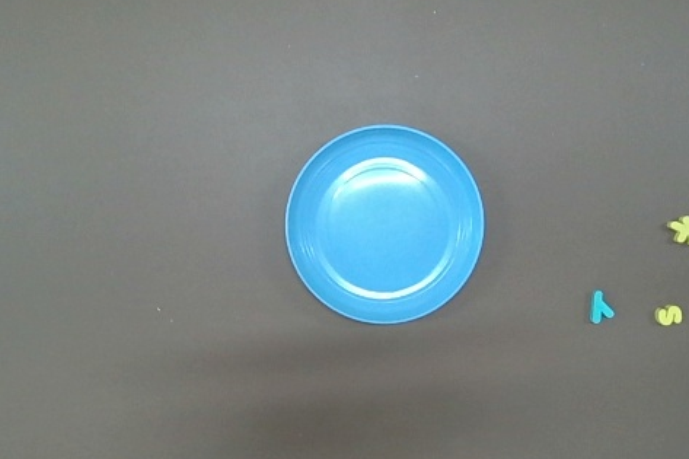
Exceeds 40 cm in width: the blue plate seen at (385, 209)?
1: Yes
2: No
2: No
